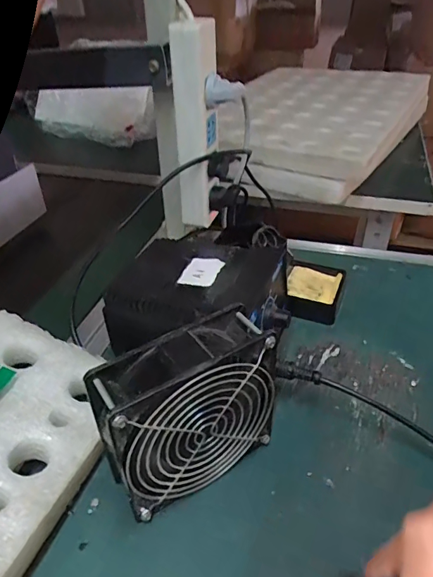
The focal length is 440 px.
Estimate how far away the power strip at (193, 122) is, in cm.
50.1
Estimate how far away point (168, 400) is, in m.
0.28
